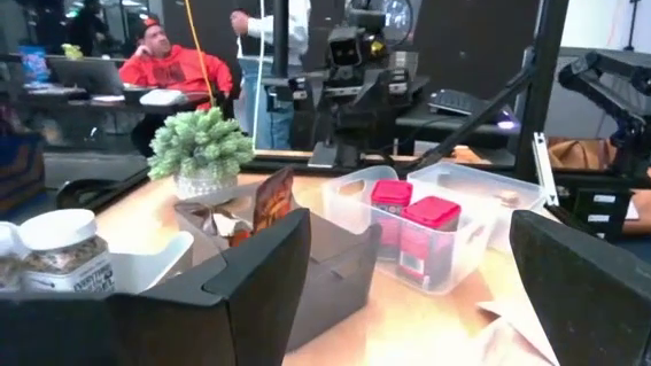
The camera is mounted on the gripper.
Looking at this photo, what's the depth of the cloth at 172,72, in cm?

247

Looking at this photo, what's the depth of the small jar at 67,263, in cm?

28

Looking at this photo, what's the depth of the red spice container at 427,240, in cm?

39

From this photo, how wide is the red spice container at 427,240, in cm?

5

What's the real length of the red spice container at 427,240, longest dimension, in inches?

4

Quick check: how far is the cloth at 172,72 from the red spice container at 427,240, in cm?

259

